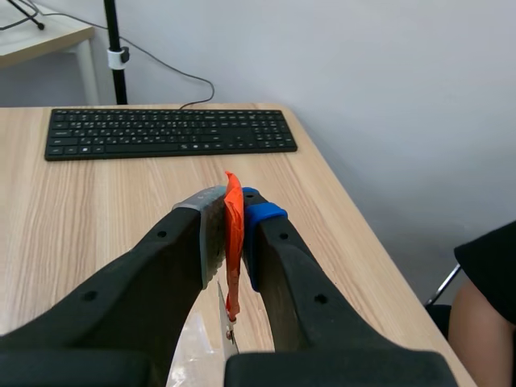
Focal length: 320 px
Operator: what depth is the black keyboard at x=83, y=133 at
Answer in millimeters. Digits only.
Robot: 497
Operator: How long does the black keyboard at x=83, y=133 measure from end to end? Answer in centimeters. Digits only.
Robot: 40.8
